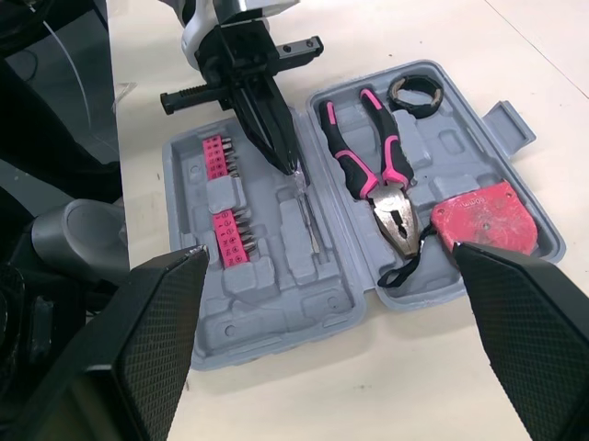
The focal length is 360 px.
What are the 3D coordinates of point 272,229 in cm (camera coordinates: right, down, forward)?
(-1.6, 0.6, 26.6)

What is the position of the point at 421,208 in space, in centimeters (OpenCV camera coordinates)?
(9.1, -0.9, 25.7)

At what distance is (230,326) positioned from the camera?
24.0cm

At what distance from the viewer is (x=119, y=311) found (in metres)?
0.064

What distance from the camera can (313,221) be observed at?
0.263 metres

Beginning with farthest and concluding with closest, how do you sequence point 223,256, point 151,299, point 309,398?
point 223,256
point 309,398
point 151,299

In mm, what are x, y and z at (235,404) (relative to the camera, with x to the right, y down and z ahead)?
(-37, 114, 222)

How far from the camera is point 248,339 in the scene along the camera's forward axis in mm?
234

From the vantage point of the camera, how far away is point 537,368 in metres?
0.067

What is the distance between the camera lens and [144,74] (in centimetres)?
40.0

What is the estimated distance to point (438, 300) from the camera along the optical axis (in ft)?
0.721

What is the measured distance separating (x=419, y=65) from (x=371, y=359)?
247 millimetres

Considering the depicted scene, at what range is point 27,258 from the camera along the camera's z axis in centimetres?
37.7

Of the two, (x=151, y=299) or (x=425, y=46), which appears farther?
(x=425, y=46)

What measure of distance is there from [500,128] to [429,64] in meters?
0.088

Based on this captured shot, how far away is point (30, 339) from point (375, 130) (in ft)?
1.088

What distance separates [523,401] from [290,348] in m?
0.166

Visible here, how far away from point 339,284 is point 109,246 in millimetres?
294

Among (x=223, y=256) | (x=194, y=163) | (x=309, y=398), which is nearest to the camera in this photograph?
(x=309, y=398)

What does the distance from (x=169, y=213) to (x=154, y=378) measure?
0.229 m

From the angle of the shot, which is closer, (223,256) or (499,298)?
(499,298)

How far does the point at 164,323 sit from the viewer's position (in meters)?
0.070

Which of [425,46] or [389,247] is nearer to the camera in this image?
[389,247]
